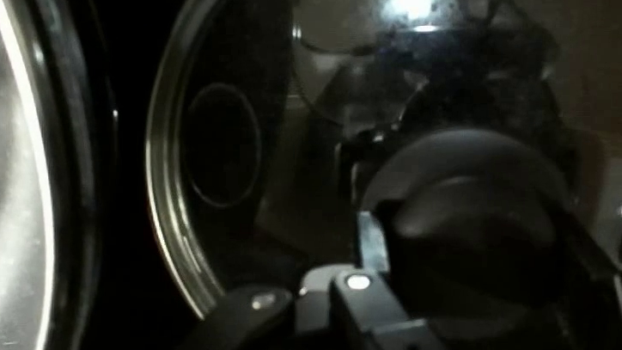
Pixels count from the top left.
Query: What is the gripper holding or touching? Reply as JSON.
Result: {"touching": "black knob"}
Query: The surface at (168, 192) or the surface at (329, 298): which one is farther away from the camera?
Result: the surface at (168, 192)
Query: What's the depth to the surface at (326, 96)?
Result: 7.6in
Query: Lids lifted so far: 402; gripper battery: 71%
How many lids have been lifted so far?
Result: So far, 402 lids have been lifted.
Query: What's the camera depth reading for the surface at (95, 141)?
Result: 5.2in
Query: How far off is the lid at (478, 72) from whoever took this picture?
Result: 7.2in
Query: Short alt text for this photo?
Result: Robot gripper at a glass lid's knob
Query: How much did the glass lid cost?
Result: The photo can't tell me what the lid cost.
